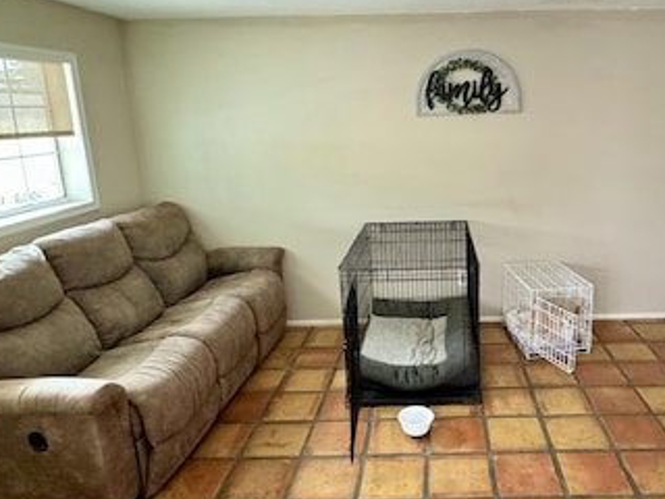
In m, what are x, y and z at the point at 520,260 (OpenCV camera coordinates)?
(1.37, 0.07, 3.39)

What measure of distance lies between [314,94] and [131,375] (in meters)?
2.03

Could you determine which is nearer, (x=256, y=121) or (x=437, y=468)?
(x=437, y=468)

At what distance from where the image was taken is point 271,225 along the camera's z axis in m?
3.69

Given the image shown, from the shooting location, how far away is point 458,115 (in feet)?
10.6

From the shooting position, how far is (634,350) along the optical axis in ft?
9.39

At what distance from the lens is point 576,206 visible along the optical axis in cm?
321

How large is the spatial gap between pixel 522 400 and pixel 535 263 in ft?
3.91

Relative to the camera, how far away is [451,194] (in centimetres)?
337

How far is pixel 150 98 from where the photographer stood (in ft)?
11.9

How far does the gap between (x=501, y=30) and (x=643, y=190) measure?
147cm

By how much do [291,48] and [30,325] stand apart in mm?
2114

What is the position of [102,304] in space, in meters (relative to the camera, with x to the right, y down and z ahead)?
(-1.10, 0.26, 2.84)

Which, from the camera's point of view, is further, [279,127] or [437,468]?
[279,127]

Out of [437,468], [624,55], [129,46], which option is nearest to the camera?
[437,468]

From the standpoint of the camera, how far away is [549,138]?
3.14 metres

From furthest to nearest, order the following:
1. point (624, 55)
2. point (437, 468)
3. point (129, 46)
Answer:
point (129, 46) → point (624, 55) → point (437, 468)

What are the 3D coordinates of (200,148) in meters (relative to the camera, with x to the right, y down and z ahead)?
(-0.84, -0.71, 3.64)

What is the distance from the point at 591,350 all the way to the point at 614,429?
841mm

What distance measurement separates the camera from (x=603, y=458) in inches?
79.4

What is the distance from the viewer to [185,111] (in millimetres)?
3592

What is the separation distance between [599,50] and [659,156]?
0.84 metres

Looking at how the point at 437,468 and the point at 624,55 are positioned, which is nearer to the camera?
the point at 437,468
